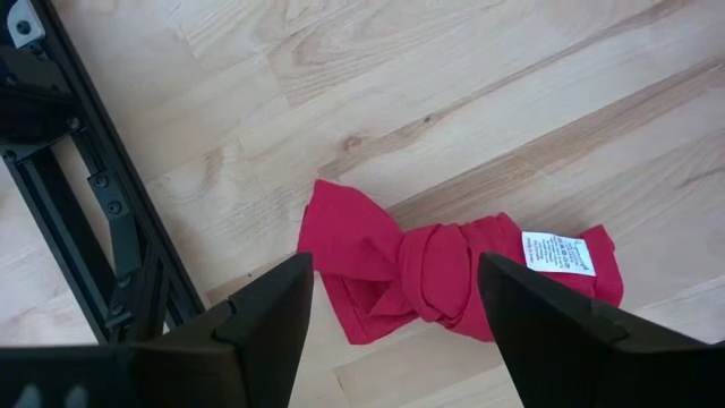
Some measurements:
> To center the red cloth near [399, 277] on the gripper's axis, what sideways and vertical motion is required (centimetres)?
1.1 cm right / 6.4 cm down
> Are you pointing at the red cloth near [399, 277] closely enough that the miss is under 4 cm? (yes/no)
no
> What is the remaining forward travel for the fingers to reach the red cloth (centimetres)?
10.4 cm
